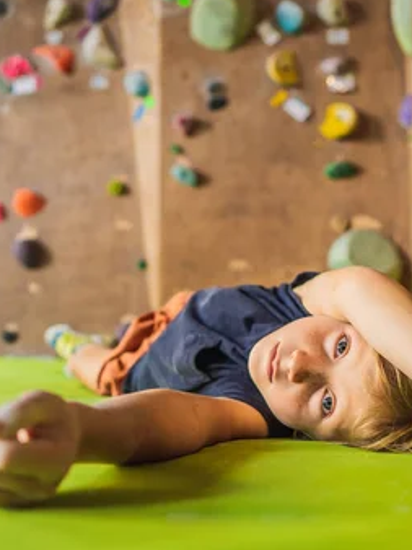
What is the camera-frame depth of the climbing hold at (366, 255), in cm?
247.9
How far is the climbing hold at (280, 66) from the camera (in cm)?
260.0
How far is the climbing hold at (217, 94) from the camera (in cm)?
267.2
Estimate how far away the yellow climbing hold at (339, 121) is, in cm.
256.8
